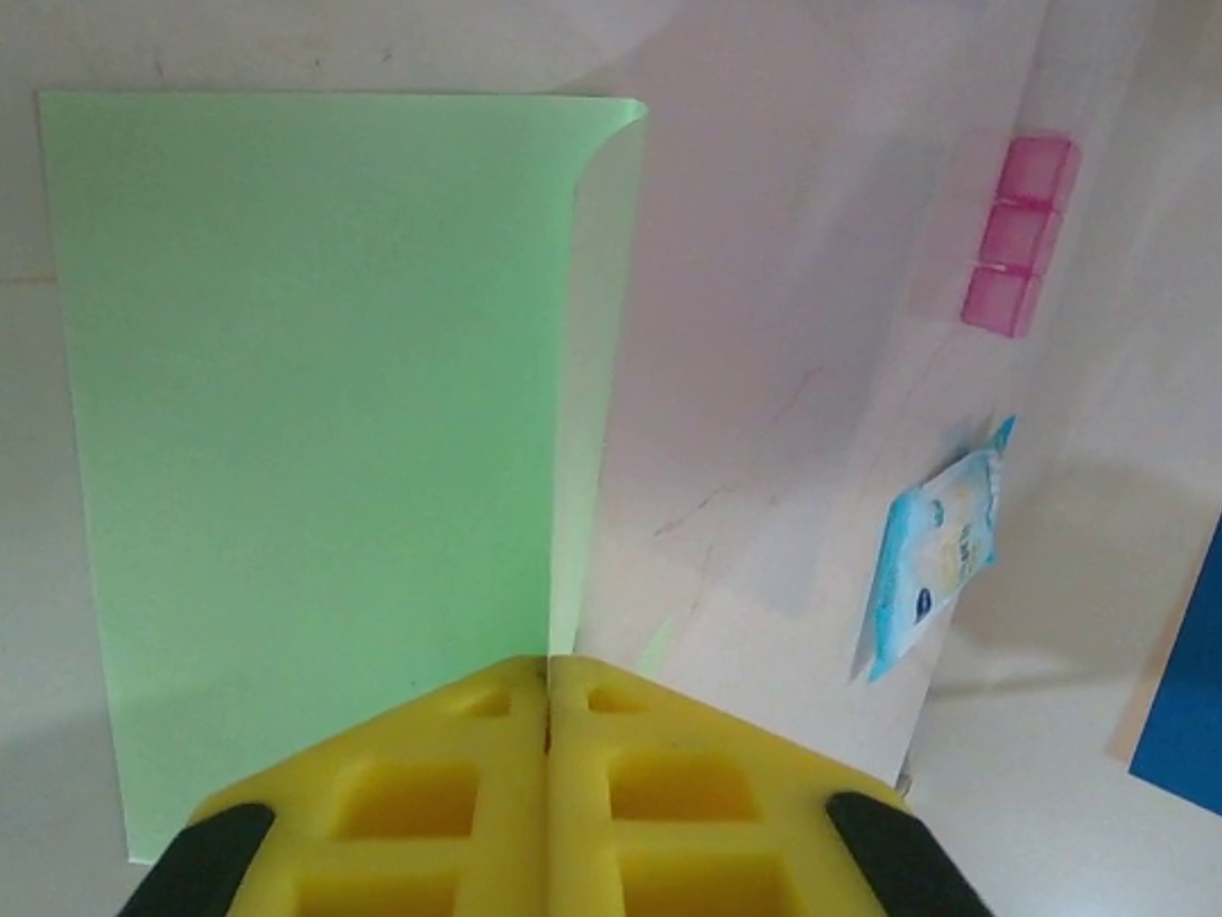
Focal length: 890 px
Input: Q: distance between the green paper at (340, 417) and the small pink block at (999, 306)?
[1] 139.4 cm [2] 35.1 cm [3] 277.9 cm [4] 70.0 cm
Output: 2
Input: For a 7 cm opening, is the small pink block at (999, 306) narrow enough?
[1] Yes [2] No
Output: 1
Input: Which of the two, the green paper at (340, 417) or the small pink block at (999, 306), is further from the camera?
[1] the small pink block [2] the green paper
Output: 1
